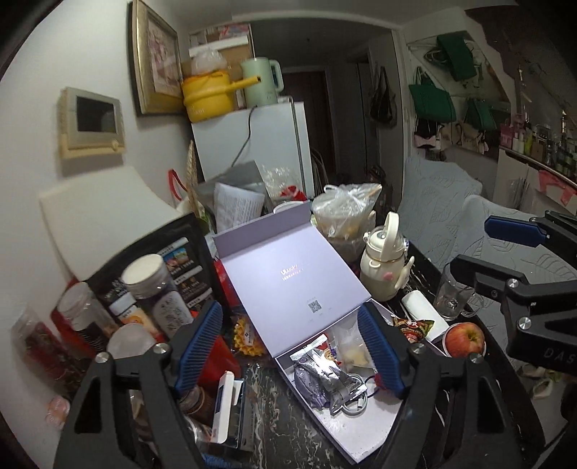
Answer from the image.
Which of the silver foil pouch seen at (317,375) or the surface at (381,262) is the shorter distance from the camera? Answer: The silver foil pouch seen at (317,375), by the look of it.
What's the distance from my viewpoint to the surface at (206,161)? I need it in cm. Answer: The camera is 90.3 centimeters from the surface at (206,161).
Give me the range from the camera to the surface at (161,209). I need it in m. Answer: Its depth is about 0.506 meters.
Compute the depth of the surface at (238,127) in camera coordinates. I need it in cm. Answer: The surface at (238,127) sits about 85.0 centimeters away.
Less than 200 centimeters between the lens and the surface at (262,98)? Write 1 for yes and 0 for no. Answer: 1
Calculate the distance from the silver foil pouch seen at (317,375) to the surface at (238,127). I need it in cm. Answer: That's roughly 93.5 centimeters.
